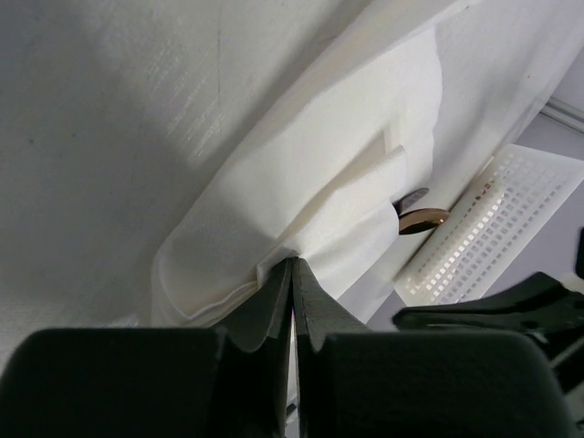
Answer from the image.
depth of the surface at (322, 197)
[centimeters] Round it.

Maybe 14 centimeters.

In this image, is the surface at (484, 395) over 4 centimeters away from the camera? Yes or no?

no

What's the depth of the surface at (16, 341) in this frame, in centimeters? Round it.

Depth: 8 centimeters.

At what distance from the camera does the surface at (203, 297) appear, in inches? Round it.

About 5 inches.

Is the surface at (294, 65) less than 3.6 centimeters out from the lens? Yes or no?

no

